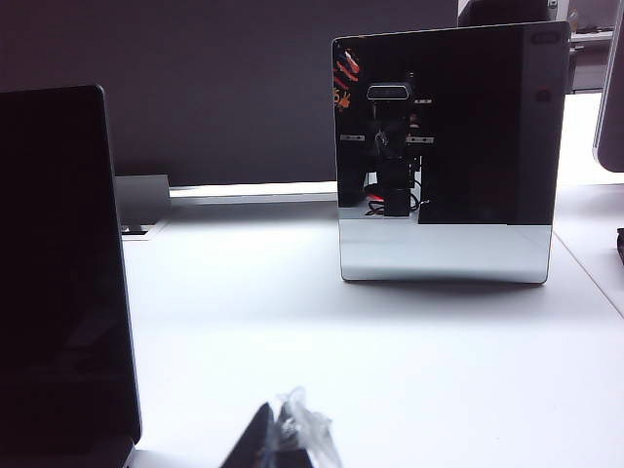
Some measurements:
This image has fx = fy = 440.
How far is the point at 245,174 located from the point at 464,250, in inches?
Approx. 15.2 inches.

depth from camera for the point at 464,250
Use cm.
Approx. 43.2 centimetres.

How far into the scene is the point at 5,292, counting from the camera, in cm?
Approx. 24.2 centimetres.

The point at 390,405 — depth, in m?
Approx. 0.310 metres.

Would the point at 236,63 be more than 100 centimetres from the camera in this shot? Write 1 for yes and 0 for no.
0

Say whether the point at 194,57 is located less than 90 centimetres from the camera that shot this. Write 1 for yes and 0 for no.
1

